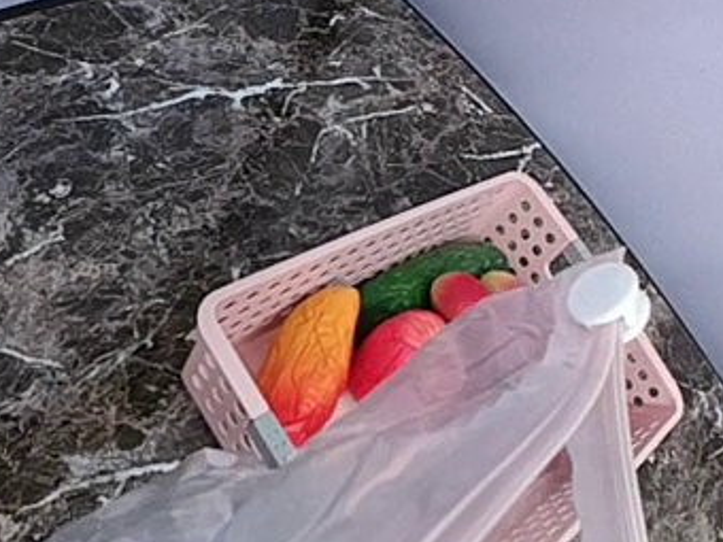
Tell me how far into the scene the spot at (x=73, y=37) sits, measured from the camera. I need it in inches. 20.5 in.
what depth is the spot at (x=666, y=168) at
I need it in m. 0.703 m.
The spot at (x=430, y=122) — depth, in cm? 65.1 cm.
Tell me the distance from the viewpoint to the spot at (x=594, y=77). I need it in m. 0.723 m.
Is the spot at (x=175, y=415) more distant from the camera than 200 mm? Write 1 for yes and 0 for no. 1
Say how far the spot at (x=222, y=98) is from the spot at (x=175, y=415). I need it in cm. 26.4 cm.
